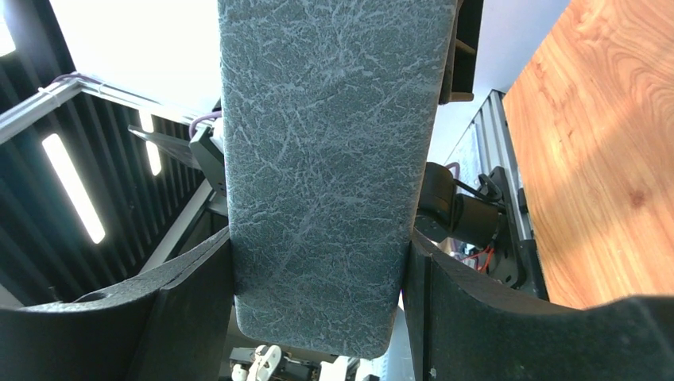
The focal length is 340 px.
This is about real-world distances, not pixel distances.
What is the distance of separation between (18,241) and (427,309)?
365.3 centimetres

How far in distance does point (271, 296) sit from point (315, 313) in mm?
18

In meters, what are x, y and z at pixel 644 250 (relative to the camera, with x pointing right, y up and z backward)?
(0.233, -0.046, -0.253)

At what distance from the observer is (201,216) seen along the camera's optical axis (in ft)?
15.231

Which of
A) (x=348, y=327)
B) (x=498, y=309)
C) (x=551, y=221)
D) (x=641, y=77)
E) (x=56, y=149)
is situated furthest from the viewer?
(x=56, y=149)

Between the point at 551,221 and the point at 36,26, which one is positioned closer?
the point at 551,221

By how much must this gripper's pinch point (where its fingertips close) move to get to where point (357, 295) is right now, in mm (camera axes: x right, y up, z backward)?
(15, -21, 19)

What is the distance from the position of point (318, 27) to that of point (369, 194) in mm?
54

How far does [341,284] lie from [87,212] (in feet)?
12.051

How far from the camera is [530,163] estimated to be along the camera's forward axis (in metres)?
0.444

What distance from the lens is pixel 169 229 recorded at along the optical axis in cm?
438.2

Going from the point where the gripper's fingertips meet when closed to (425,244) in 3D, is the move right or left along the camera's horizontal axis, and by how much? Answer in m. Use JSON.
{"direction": "right", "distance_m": 0.038}

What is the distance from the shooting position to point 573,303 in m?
0.302

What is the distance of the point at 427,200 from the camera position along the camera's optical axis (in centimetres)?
42.0

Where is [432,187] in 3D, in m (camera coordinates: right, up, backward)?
(0.124, 0.001, -0.428)

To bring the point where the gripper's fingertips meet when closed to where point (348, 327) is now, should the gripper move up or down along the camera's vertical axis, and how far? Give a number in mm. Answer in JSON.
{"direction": "down", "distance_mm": 36}

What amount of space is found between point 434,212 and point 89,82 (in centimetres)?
92.7

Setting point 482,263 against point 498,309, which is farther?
point 482,263

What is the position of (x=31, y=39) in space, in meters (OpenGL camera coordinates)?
(-1.863, 0.920, -2.089)

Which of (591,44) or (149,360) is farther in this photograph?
(591,44)

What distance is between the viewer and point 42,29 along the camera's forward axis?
213.5 cm

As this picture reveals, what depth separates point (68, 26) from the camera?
784 millimetres

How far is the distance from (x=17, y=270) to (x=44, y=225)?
392mm

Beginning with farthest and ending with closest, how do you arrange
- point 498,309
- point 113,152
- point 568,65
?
point 113,152 > point 568,65 > point 498,309

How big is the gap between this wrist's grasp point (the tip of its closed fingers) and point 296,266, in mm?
24

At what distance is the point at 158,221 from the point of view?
4.143 metres

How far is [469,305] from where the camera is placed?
0.072m
